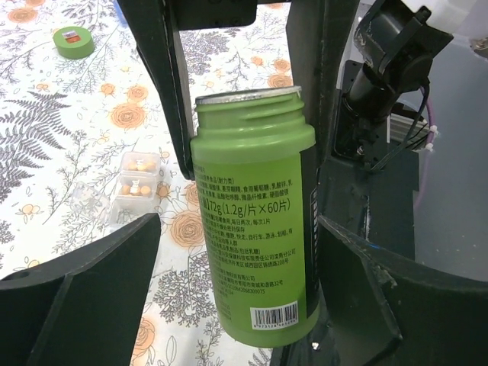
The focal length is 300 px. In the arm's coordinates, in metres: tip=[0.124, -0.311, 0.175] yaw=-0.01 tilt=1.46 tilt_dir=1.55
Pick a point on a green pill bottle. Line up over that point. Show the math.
Green pill bottle: pixel (253, 149)
Spot straight below the gripper: (235, 221)
Error right in the image ≈ -0.002 m
Error up in the image ≈ -0.004 m
Image right, in the arm's axes = (cos(yaw), sin(yaw)) = (cos(-0.01), sin(-0.01)) = (1.000, -0.010)
Image up, in the arm's axes = (-sin(yaw), cos(yaw)) = (0.010, 1.000)
Move = error right · image right + error up · image up = -0.002 · (1.000, -0.010) + (-0.004) · (0.010, 1.000) = (-0.002, -0.004) m
Target = tip + move = (0.124, -0.311) + (-0.002, -0.004) = (0.122, -0.315) m
Length of the move = √((-0.002)² + (-0.004)²) = 0.004 m
Lined up to begin with (within 0.02 m)? 0.004 < 0.02, so yes
